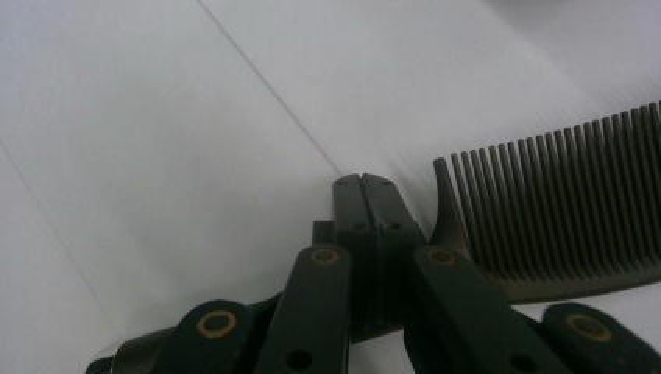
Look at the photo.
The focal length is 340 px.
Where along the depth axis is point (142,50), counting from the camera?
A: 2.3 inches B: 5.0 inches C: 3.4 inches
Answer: B
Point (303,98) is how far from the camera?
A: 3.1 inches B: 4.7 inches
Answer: B
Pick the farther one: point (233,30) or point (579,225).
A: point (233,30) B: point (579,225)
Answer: A
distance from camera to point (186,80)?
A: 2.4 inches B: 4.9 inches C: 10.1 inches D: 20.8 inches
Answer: B
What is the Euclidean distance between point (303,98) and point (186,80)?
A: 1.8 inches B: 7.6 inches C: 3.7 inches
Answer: A
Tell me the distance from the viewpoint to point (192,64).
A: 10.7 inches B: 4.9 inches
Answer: B
